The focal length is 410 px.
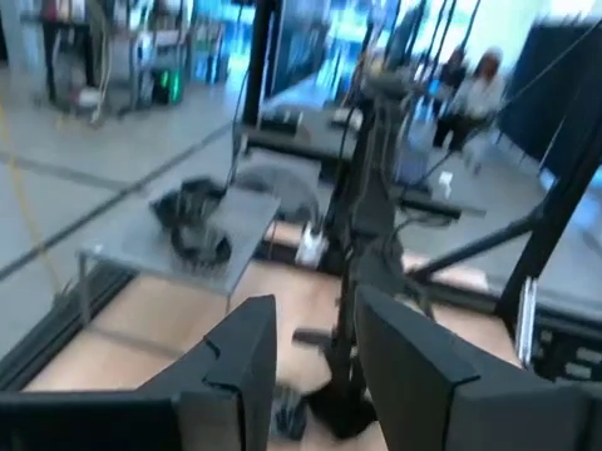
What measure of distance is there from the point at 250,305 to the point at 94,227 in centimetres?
254.0

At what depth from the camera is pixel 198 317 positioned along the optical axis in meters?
0.69

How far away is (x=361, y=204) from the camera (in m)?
0.59

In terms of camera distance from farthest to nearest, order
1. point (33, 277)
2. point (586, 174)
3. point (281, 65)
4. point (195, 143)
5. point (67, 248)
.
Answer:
point (195, 143) > point (67, 248) > point (33, 277) > point (281, 65) > point (586, 174)

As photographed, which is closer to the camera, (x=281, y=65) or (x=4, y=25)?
(x=281, y=65)

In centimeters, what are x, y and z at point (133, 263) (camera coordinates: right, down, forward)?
(-22.9, 5.2, 54.0)

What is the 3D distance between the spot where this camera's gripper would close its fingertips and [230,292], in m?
0.44

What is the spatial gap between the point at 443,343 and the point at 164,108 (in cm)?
513.2

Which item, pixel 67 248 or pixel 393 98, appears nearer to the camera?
pixel 393 98

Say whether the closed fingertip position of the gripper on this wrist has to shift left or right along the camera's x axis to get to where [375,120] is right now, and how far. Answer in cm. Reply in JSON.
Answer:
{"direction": "right", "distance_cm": 11.2}

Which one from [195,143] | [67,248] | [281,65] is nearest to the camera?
[281,65]

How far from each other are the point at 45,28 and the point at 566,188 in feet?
14.55

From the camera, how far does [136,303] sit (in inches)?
27.07

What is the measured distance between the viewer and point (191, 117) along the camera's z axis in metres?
4.62

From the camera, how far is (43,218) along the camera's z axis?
2293mm

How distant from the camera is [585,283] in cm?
274.7

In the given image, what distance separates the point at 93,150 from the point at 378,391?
3678mm

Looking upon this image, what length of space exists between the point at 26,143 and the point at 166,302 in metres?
3.26

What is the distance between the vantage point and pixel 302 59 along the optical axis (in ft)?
4.46

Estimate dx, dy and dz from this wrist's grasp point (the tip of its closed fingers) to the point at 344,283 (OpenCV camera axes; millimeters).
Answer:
(60, 66, 492)

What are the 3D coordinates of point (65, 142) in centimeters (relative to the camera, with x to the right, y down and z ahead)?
(-201.3, -71.4, 333.4)

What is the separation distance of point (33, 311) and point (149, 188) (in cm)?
135.4

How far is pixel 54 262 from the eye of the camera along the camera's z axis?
197.2cm

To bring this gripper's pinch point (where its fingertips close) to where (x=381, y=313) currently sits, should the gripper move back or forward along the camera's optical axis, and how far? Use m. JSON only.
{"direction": "back", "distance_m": 0.023}

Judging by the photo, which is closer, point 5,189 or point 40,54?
point 5,189

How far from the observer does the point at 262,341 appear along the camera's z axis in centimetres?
7.7

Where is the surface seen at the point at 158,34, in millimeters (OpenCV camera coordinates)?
(-1569, -2103, 4363)
